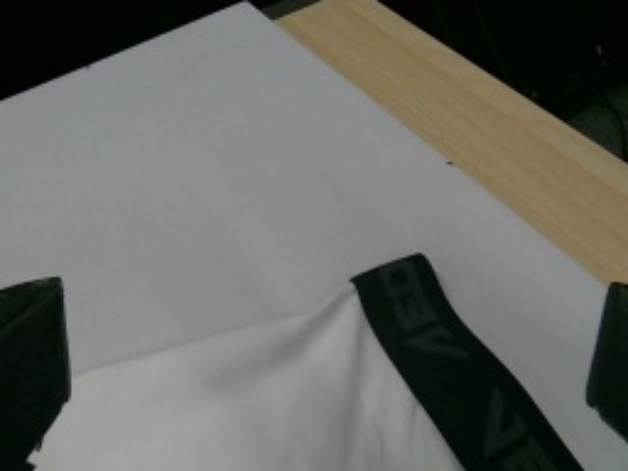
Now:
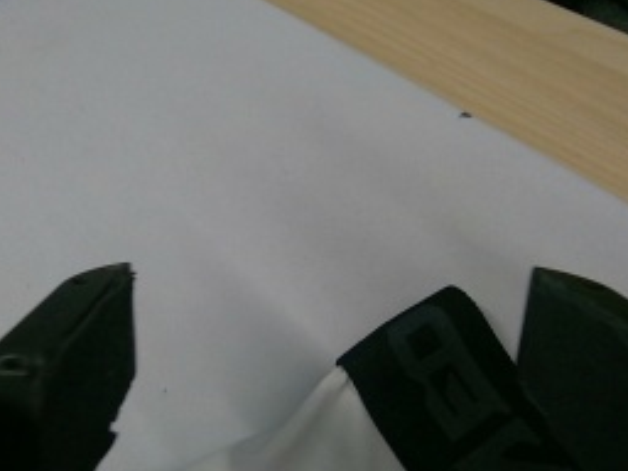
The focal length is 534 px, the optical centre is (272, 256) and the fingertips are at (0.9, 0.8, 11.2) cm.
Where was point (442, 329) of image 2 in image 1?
[409, 273]
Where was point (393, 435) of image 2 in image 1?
[375, 323]
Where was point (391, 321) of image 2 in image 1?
[384, 265]
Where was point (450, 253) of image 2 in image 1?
[423, 240]
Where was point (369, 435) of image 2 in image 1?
[361, 321]
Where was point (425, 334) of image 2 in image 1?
[400, 274]
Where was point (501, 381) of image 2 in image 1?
[437, 306]
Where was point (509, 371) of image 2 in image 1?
[441, 301]
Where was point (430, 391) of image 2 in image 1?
[398, 304]
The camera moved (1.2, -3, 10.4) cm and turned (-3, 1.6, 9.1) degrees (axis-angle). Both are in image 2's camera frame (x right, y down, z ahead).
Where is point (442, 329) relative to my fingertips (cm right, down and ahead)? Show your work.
In image 1: (409, 273)
Lens distortion: small
With the camera's turn undone = (409, 273) rotated by (3, -1.6, -9.1) degrees = (392, 225)
Disparity in y = 225 − 329 = -104 px
Pixels from centre = 225 − 256 = -31 px
Depth = (focal length × move down − pixels from centre × move ahead) / disparity = (534 × (-3) − (-31) × 10.4) / (-104) = (-1602 − (-322.4)) / (-104) = -1279.6 / (-104) = 12.3 cm
Right of the camera = (x − centre x) × depth / focal length = (442 − 272) × 12.3 / 534 = 3.9 cm
Down from the camera = (y − centre y) × depth / focal length = (329 − 256) × 12.3 / 534 = 1.7 cm
From the fingertips = (right, down, depth) − fingertips = (3.9, 1.7, 12.3) − (0.9, 0.8, 11.2) = (3.0, 0.9, 1.1) cm
Is that point where the fingertips would close? maybe
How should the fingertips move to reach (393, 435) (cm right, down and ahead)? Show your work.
In image 1: (375, 323)
Lens distortion: small
With the camera's turn undone = (375, 323) rotated by (3, -1.6, -9.1) degrees = (366, 279)
Disparity in y = 279 − 435 = -156 px
Pixels from centre = 279 − 256 = 23 px
Depth = (focal length × move down − pixels from centre × move ahead) / disparity = (534 × (-3) − 23 × 10.4) / (-156) = (-1602 − 239.2) / (-156) = -1841.2 / (-156) = 11.8 cm
Right of the camera = (x − centre x) × depth / focal length = (393 − 272) × 11.8 / 534 = 2.7 cm
Down from the camera = (y − centre y) × depth / focal length = (435 − 256) × 11.8 / 534 = 4.0 cm
From the fingertips = (right, down, depth) − fingertips = (2.7, 4.0, 11.8) − (0.9, 0.8, 11.2) = (1.8, 3.2, 0.6) cm
Is that point where the fingertips would close? no
